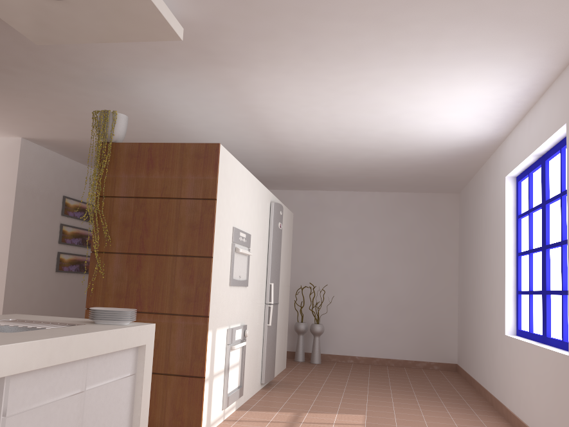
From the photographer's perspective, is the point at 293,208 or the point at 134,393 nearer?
the point at 134,393

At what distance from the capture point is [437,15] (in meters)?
3.06

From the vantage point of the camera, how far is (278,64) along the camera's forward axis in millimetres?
3817

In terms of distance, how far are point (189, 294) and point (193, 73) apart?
1.56 m

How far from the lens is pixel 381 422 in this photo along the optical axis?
4540 millimetres

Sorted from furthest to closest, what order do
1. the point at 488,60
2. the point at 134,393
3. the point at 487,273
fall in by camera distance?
1. the point at 487,273
2. the point at 488,60
3. the point at 134,393

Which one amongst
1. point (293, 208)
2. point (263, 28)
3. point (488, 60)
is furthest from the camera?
point (293, 208)

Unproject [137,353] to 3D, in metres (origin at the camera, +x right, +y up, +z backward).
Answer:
(-0.74, -0.71, -2.86)

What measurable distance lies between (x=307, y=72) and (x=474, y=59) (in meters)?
1.08

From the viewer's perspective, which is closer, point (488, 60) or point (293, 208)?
point (488, 60)

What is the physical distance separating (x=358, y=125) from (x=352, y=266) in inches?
143

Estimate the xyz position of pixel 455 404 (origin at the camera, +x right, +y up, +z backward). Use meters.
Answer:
(1.63, -1.83, -5.49)

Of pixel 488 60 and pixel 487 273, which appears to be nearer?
pixel 488 60

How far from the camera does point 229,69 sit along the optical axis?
3.93 metres

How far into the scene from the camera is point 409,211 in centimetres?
838

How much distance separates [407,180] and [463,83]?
3539mm

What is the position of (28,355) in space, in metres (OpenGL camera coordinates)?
(-0.85, -0.48, -1.88)

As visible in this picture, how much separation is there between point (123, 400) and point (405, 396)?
378cm

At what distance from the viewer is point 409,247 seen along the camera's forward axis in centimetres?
830

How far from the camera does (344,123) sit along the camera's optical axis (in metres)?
5.09

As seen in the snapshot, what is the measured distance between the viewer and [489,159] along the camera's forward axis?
611 cm

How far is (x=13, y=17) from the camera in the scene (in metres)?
2.97

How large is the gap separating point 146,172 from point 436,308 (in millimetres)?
5410
